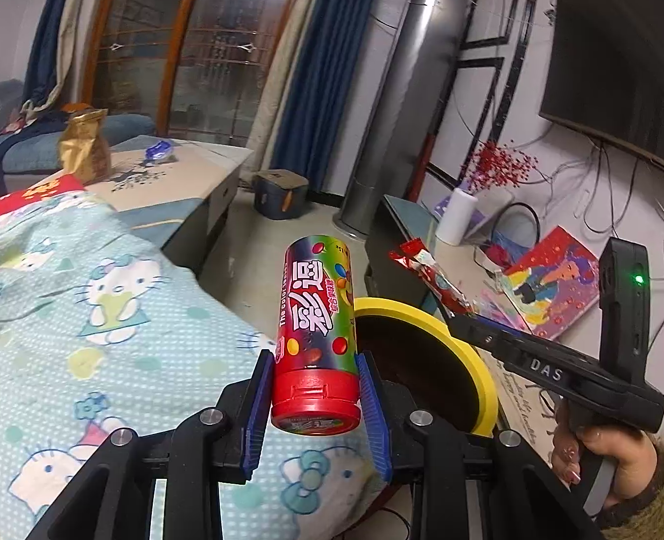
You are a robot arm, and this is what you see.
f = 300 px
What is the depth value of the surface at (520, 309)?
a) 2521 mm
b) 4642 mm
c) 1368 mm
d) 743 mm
d)
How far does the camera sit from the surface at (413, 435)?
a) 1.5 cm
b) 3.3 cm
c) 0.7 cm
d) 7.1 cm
d)
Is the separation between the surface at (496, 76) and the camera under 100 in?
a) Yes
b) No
a)
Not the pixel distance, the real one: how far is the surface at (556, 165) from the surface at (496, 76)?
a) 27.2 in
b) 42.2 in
a)
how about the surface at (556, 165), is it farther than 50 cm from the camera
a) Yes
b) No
a)
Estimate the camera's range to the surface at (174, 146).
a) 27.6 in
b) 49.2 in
b)
